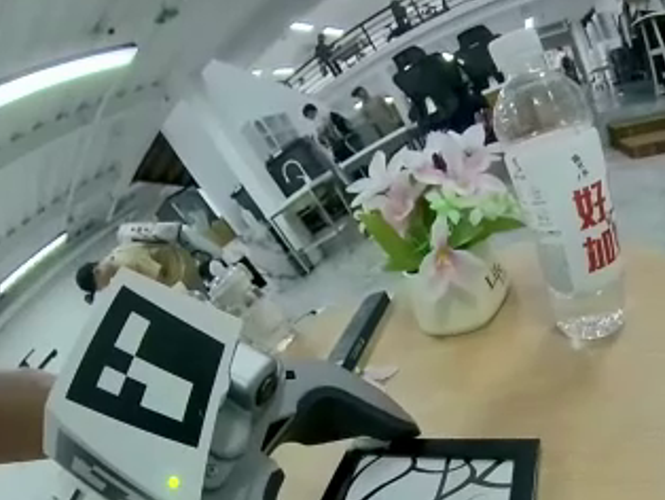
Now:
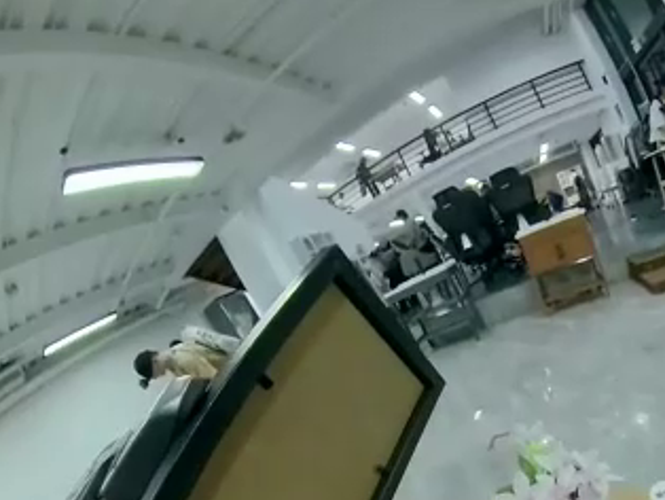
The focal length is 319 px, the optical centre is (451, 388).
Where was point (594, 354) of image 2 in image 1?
hidden
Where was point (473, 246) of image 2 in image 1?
[438, 111]
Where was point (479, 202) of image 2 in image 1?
[446, 64]
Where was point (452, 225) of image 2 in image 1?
[415, 89]
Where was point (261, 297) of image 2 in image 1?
[216, 192]
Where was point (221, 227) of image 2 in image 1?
[164, 120]
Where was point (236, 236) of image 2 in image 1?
[181, 128]
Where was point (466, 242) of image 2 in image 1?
[431, 106]
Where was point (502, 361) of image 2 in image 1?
hidden
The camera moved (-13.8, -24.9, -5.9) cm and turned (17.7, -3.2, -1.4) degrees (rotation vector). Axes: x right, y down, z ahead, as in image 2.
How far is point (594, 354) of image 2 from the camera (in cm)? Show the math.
Same point in image 1: hidden, so can't triangulate
Depth by eye ≈ 186.4 cm
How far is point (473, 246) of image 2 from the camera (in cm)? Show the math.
Same point in image 1: (438, 111)
Lens distortion: too large to triangulate
Depth by eye ≈ 336.3 cm
